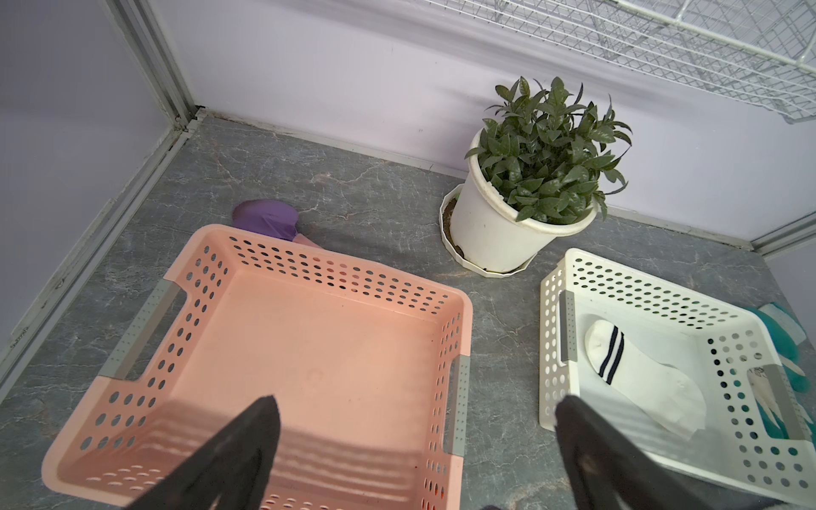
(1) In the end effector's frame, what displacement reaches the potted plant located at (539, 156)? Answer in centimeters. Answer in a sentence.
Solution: The fingertips will meet the potted plant located at (539, 156) after a gripper-frame move of 15.5 cm to the right, 2.7 cm up and 29.3 cm forward.
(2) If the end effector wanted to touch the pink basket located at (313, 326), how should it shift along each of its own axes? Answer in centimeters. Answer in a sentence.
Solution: Using the gripper's own axes, the move from the fingertips to the pink basket located at (313, 326) is 11.9 cm to the left, 14.5 cm down and 20.9 cm forward.
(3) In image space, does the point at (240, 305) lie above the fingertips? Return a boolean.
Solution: True.
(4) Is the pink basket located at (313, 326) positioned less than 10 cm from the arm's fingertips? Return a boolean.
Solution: false
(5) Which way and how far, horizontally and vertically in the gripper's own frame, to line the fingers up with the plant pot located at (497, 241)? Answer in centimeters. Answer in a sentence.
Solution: To line the gripper up with the plant pot located at (497, 241) in its own frame, it should move 11.0 cm to the right and 6.6 cm down.
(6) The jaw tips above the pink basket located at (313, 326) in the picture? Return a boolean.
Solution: False.
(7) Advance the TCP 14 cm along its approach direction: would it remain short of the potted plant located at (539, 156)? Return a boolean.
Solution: true
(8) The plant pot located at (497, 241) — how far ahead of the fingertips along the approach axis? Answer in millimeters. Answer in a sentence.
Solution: The plant pot located at (497, 241) lies ahead of the gripper tips, along the gripper axis, by 268 mm.
